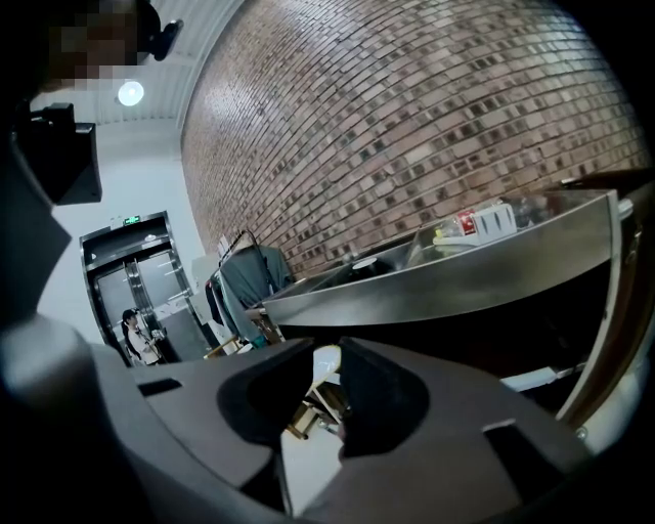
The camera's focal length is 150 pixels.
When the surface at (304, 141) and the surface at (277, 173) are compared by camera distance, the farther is the surface at (277, 173).
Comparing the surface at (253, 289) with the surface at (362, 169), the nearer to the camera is the surface at (362, 169).
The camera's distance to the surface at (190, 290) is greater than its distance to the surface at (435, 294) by 221.3 cm.
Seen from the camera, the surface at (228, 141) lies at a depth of 115.1 cm.
